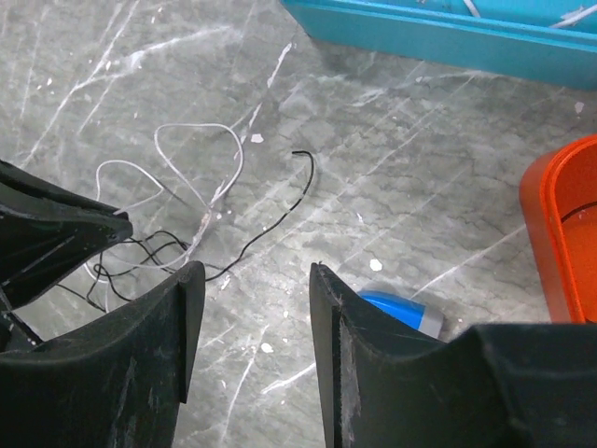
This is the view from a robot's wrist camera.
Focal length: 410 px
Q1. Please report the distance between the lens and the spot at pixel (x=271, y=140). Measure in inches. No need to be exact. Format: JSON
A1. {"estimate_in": 10}

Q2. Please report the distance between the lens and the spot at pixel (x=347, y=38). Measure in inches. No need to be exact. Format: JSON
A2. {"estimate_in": 9}

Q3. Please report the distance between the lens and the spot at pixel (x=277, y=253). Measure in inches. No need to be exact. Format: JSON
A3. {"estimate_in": 11}

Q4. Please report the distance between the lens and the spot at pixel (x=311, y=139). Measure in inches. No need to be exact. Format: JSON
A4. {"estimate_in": 10}

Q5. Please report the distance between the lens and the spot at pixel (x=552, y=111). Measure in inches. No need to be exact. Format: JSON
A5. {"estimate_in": 8}

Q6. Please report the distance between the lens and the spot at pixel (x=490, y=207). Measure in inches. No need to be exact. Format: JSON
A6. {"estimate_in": 9}

